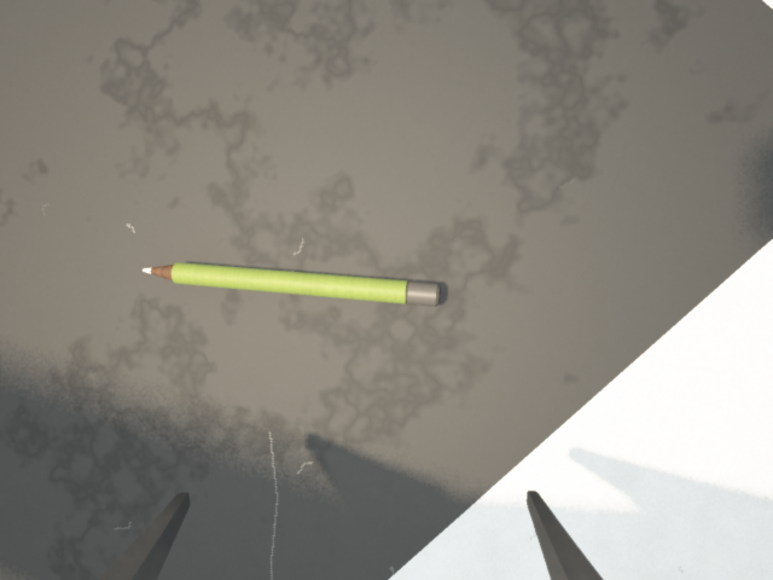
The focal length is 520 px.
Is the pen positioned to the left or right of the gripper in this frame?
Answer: Left
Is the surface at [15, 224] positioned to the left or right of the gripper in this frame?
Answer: Left
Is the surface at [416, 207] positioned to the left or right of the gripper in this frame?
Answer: Right
